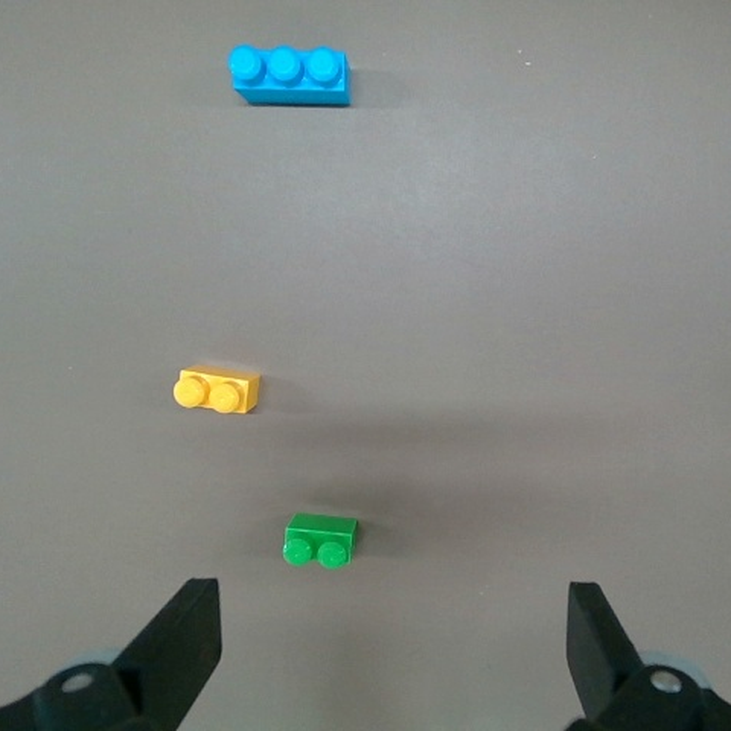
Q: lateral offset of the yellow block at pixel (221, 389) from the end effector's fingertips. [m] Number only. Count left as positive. 0.179
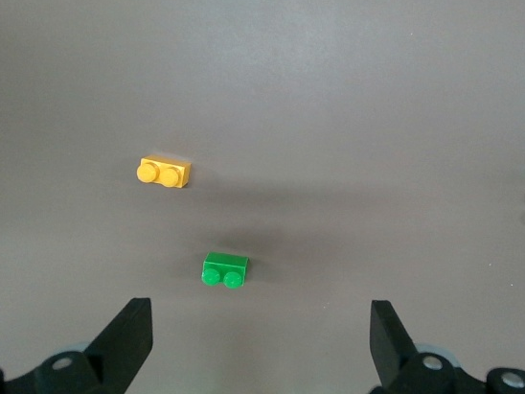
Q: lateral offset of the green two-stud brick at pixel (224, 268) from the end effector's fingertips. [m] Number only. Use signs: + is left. 0.081
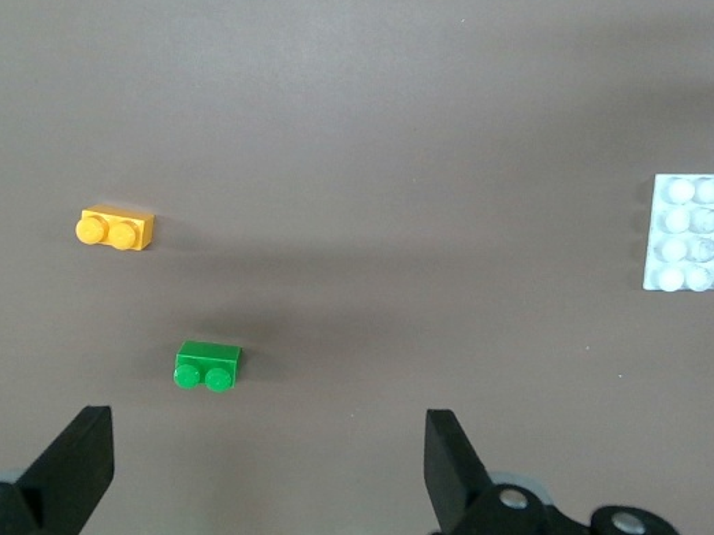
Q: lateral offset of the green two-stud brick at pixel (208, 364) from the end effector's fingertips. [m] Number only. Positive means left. 0.089
